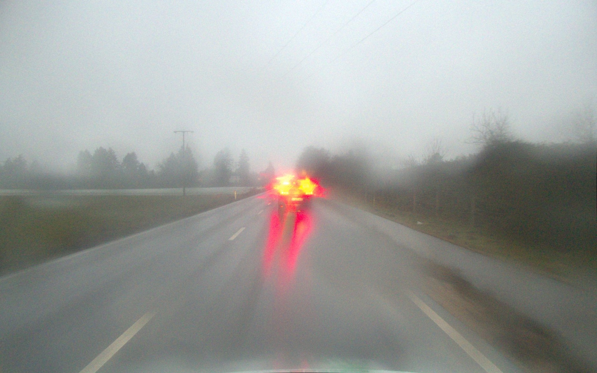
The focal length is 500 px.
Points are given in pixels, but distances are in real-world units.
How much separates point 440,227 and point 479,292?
1267 cm

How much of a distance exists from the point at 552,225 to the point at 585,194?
1787mm

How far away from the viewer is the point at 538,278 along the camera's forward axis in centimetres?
970

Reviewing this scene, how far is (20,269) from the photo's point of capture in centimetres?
1075

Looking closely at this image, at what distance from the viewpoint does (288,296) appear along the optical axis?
6917mm

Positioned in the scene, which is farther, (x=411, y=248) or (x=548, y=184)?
(x=548, y=184)

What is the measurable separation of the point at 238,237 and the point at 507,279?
804 centimetres

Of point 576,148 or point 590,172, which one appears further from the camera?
point 576,148

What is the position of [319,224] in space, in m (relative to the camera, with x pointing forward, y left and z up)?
(22.23, -0.71, -1.73)

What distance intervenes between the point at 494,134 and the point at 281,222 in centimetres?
3067

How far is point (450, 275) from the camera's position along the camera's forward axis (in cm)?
937

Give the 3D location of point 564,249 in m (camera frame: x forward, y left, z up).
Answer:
(14.49, -7.53, -1.81)

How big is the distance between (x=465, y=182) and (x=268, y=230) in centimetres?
1074

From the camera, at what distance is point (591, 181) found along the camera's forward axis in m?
15.1

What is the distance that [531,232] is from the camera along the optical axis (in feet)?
48.7

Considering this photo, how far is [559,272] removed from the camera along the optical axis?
10791 millimetres

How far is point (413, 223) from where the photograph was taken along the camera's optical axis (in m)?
22.7

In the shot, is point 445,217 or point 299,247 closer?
point 299,247

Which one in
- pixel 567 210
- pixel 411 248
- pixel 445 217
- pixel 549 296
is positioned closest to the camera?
pixel 549 296

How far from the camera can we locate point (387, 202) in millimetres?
38762

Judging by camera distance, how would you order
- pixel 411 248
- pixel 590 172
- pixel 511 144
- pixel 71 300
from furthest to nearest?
pixel 511 144 > pixel 590 172 > pixel 411 248 > pixel 71 300

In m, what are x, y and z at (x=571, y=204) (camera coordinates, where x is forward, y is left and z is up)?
(14.86, -7.93, -0.61)

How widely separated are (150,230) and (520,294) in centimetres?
1332
